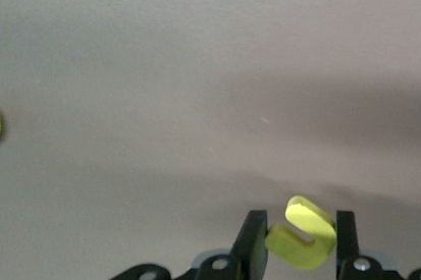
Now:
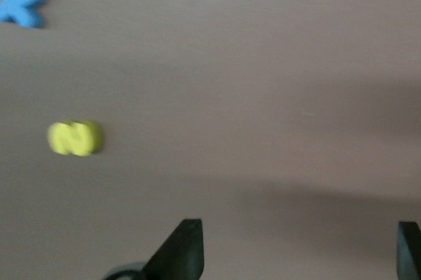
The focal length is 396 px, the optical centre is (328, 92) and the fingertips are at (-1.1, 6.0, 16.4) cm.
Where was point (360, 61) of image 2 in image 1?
[330, 64]
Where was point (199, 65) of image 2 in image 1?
[135, 49]
